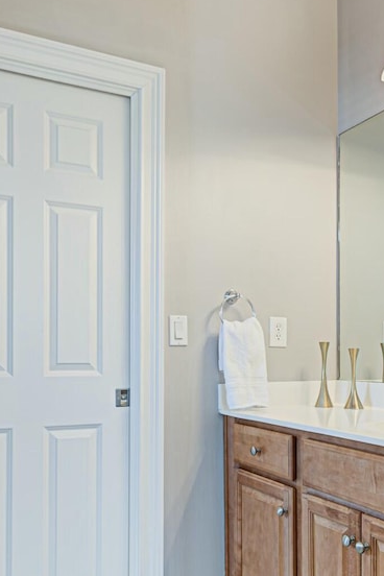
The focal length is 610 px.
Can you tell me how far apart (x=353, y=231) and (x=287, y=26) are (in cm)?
86

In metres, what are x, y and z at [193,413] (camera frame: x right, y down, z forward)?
(0.01, 0.46, 2.21)

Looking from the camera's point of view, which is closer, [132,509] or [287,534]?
[287,534]

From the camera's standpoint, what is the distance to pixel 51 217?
2.14 m

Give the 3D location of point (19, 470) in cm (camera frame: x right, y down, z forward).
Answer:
(-57, 60, 201)

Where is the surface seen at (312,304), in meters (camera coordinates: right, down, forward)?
(0.49, 0.07, 2.45)

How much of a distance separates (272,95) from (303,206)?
45 centimetres

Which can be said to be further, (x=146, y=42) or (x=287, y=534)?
(x=146, y=42)

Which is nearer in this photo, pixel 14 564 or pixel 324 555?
pixel 324 555

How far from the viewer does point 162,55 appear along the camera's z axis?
231 cm

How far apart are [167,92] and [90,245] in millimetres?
631

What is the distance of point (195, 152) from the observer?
232cm

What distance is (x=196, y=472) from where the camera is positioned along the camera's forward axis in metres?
2.19

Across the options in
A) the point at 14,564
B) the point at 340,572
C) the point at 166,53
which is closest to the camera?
the point at 340,572

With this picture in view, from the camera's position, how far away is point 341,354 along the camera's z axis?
8.09 ft

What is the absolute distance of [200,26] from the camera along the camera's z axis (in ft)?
7.82

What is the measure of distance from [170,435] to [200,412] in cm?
14

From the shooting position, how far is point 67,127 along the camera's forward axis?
219cm

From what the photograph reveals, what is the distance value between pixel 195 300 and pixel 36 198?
2.10ft

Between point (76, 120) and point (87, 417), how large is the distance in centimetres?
103

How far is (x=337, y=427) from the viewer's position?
1.65m

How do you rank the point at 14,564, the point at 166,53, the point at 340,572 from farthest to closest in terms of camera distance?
the point at 166,53 → the point at 14,564 → the point at 340,572

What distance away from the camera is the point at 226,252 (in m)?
2.32
